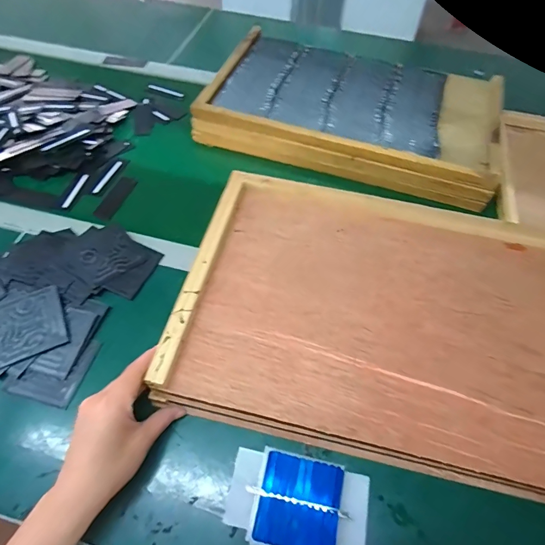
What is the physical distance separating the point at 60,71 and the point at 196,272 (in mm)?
627

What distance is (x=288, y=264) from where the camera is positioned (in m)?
0.448

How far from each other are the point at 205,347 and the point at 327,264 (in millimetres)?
178

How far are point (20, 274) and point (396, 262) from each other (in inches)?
18.67

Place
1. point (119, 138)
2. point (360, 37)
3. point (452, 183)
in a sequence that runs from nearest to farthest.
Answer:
1. point (452, 183)
2. point (119, 138)
3. point (360, 37)

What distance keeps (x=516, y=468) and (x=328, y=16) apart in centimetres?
239.7

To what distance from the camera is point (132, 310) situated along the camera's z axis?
17.84 inches

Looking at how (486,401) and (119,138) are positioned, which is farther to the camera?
(119,138)

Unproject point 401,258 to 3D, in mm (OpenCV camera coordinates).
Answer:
(164, -18, 463)

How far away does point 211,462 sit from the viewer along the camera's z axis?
0.368 m

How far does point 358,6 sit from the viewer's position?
6.583ft

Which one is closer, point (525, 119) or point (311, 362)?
point (311, 362)

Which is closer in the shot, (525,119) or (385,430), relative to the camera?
(385,430)

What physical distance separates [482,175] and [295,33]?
763mm

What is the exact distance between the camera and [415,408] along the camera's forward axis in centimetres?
36.0

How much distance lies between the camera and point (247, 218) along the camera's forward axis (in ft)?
1.560

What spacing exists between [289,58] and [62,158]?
451mm

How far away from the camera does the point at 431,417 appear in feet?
1.164

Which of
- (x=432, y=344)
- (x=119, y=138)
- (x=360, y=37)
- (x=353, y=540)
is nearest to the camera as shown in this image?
(x=353, y=540)

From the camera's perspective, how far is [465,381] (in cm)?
37.5

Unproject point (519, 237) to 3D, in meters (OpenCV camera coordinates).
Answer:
(0.323, -0.045, 0.477)

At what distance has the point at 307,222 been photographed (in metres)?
0.481

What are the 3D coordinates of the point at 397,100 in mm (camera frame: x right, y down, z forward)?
(224, -308, 651)
